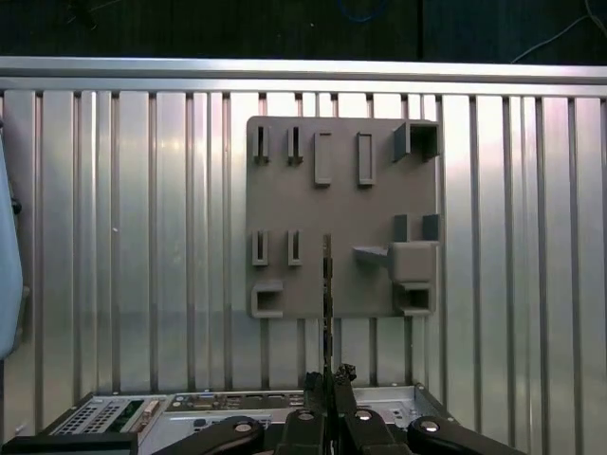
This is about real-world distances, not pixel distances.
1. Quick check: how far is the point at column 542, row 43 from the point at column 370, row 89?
The distance is about 128.1 centimeters.
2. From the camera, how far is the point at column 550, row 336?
42.3 centimeters or so.
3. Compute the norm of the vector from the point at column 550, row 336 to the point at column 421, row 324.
Roughly 15.1 centimeters in a straight line.
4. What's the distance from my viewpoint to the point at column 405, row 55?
125.9 centimeters or so.
